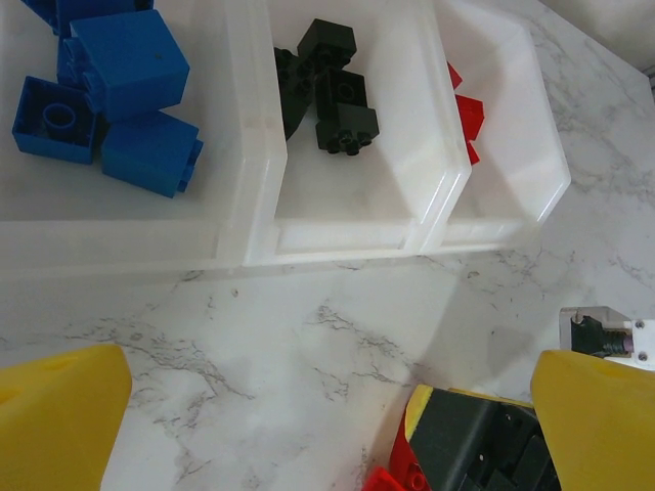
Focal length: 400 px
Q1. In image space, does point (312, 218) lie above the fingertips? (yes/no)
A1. Yes.

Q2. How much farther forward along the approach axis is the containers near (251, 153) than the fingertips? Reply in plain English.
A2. The along-axis distance from the fingertips to the containers near (251, 153) works out to 104 mm.

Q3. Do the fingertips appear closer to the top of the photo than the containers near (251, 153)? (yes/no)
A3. No.

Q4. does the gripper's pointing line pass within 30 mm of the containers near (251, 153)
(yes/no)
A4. No

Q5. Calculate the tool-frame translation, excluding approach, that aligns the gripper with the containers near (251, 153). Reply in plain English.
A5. The in-plane displacement from the gripper axis to the containers near (251, 153) amounts to 36 mm to the left and 20 mm up.

